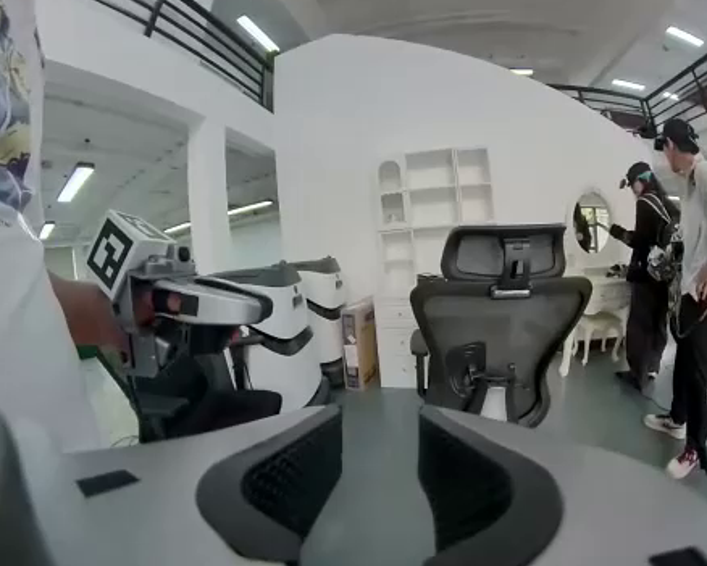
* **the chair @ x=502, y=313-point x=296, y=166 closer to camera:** the chair @ x=502, y=313
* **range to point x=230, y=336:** 24.6 cm
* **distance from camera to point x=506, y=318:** 61.1 cm
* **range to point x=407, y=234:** 206.0 cm
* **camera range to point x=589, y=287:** 47.4 cm
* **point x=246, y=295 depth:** 22.5 cm
